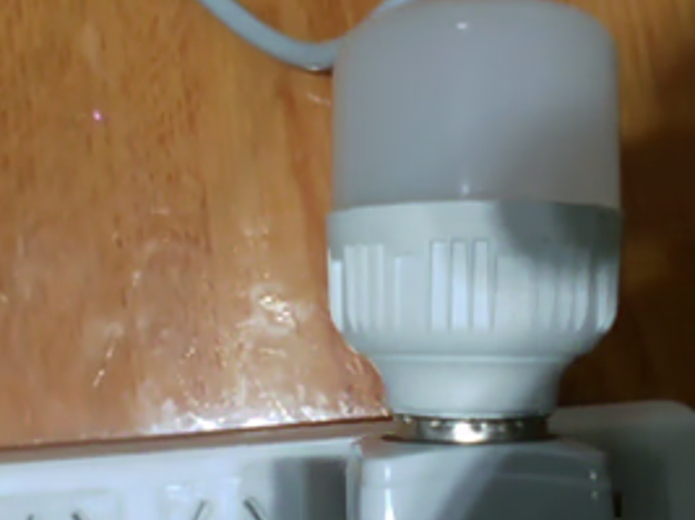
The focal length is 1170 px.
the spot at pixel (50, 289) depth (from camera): 31 cm
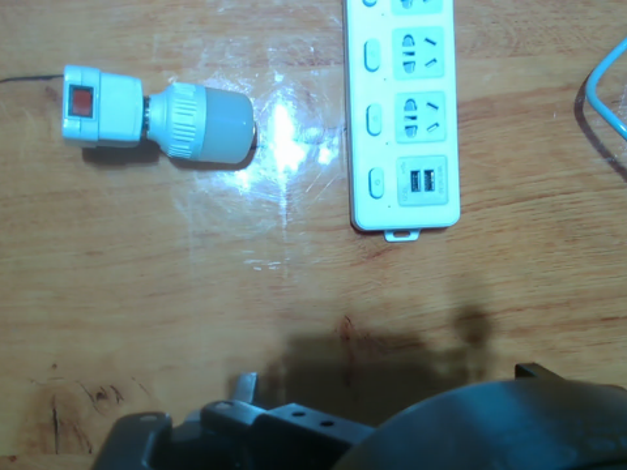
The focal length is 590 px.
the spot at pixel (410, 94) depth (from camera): 39 cm
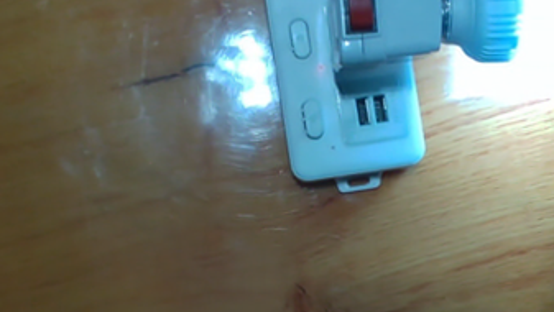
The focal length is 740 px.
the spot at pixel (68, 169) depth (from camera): 41 cm
